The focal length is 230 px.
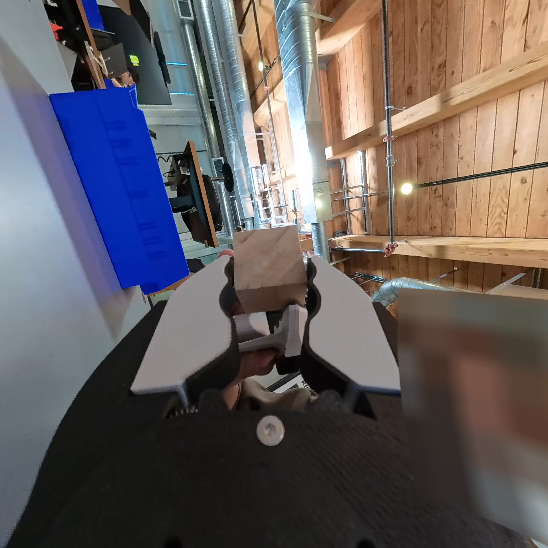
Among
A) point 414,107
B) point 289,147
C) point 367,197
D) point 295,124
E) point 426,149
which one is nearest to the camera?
point 414,107

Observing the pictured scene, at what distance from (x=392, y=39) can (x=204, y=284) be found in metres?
3.566

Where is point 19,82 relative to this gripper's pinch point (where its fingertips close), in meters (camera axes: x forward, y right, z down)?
(0.065, -0.231, -0.165)

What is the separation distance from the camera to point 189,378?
0.064m

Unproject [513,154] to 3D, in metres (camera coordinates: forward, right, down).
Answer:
(1.857, 1.930, -0.962)

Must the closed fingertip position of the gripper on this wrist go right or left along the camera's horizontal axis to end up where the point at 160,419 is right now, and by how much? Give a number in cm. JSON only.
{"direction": "left", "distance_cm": 2.6}

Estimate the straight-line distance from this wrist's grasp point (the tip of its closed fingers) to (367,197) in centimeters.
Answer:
343.9

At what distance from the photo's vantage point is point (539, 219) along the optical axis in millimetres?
1829

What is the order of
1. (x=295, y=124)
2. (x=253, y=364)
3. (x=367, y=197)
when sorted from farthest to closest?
1. (x=367, y=197)
2. (x=295, y=124)
3. (x=253, y=364)

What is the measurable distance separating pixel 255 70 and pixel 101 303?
19.875ft

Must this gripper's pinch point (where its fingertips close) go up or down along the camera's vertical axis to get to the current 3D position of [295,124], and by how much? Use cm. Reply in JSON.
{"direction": "up", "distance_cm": 180.0}

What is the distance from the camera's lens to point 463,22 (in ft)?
6.232

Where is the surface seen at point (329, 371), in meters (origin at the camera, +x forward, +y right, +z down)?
(0.067, 0.016, 0.028)

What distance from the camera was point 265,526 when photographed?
0.038 metres

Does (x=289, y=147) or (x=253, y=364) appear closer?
(x=253, y=364)

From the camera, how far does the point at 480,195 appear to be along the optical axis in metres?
2.108

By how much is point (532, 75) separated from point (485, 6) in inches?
32.90

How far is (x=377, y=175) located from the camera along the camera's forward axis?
9.731ft

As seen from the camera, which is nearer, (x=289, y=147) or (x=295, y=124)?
(x=295, y=124)

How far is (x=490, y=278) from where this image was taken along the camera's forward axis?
221.4 cm

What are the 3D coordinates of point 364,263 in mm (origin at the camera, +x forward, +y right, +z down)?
(3557, 1393, -166)

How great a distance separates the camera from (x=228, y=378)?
0.242 ft

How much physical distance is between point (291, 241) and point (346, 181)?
369.7cm

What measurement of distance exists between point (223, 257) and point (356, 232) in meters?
3.708

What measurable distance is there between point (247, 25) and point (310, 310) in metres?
6.021

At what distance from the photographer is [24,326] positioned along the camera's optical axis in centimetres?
11.6

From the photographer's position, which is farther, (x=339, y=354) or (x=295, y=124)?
(x=295, y=124)
